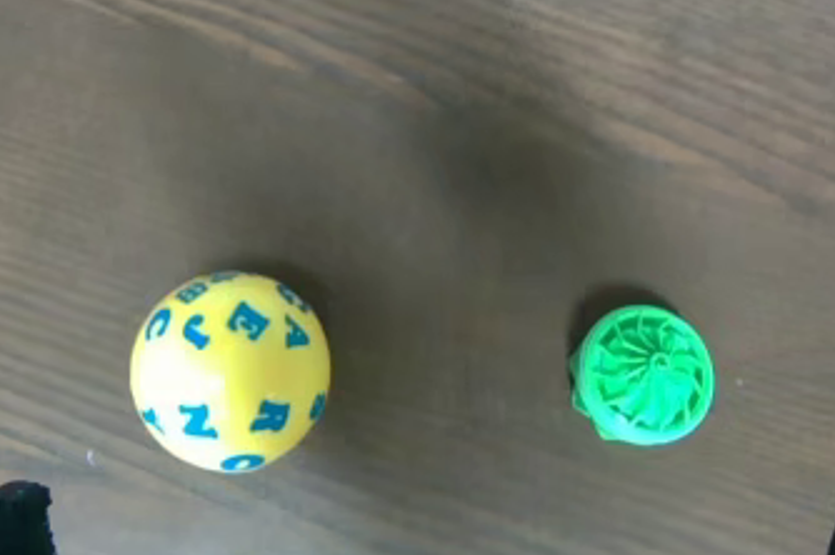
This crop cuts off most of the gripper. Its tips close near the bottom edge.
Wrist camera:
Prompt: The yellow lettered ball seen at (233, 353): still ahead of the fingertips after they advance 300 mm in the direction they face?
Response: Nope

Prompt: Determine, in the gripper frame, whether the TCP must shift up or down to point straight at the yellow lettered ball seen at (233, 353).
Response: Down

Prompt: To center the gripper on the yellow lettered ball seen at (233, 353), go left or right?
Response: Left

